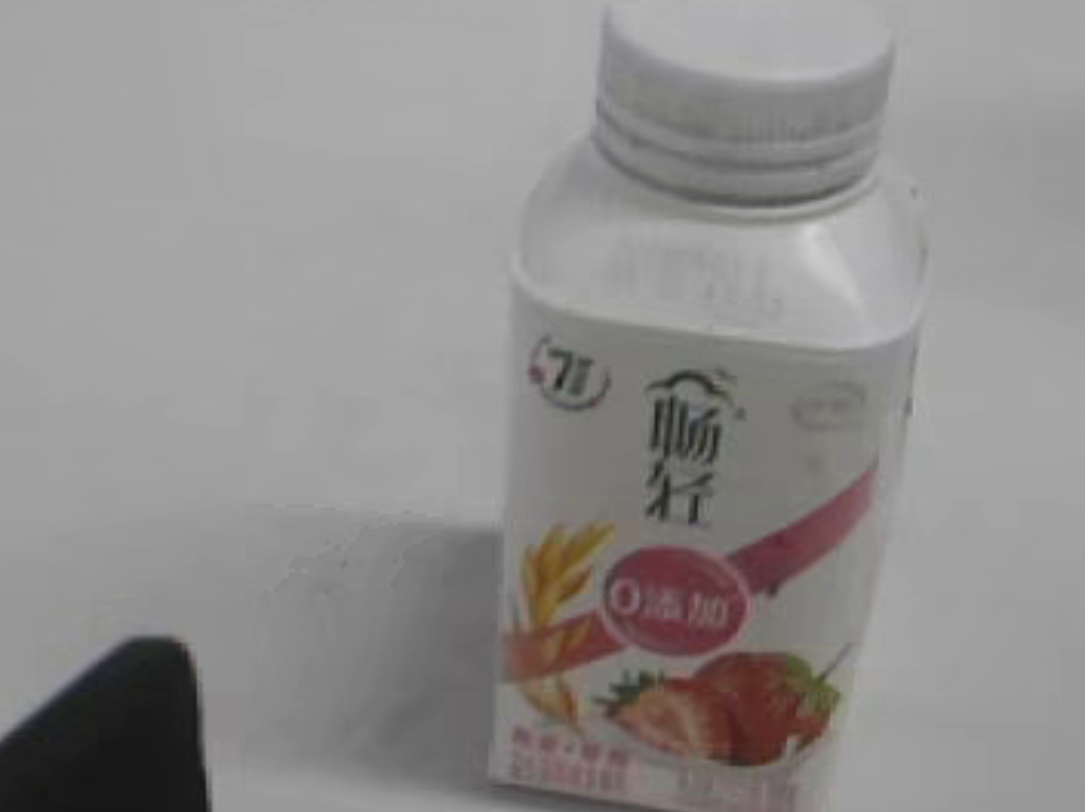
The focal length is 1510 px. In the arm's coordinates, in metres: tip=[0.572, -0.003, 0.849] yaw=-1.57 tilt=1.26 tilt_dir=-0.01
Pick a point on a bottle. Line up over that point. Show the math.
Bottle: pixel (702, 502)
Going straight down, the gripper lands: below the picture
Offset right in the picture: about 0.006 m
Offset up in the picture: about 0.073 m
Picture right, in the arm's axes = (cos(yaw), sin(yaw)) = (cos(-1.57), sin(-1.57)) = (0.001, -1.000)
Picture up, in the arm's axes = (-sin(yaw), cos(yaw)) = (1.000, 0.001)
Move = offset right * picture right + offset up * picture up = 0.006 * (0.001, -1.000) + 0.073 * (1.000, 0.001) = (0.073, -0.006) m
Goal = tip + move = (0.572, -0.003) + (0.073, -0.006) = (0.645, -0.009) m
Distance to move = sqrt(0.073^2 + (-0.006)^2) = 0.073 m
Lined up before the move (within 0.02 m)? 0.073 >= 0.02, so no
